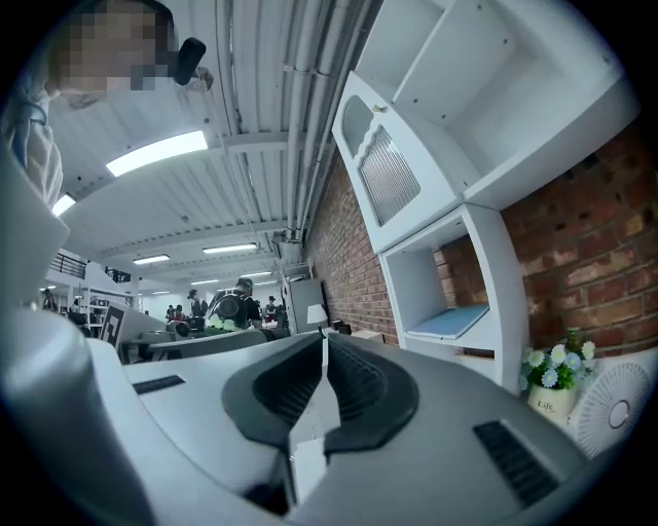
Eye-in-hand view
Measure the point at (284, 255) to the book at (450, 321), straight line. 3.43m
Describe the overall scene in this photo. A wide-angle view looks out over a gripper into a large indoor space with a white ceiling, pipes and bright strip lights. On the right, a white cabinet stands by a red brick wall, near some flowers and a white fan. A person with a blurred face is at the upper left, and more people and equipment are visible in the background.
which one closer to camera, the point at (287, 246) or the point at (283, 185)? The point at (283, 185)
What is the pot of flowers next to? The pot of flowers is next to a white fan.
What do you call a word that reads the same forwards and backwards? A palindrome
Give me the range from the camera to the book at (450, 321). 0.34m
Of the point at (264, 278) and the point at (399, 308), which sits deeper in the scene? The point at (264, 278)
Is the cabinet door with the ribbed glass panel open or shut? Open
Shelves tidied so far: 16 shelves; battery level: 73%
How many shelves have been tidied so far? 16 shelves have been tidied so far.
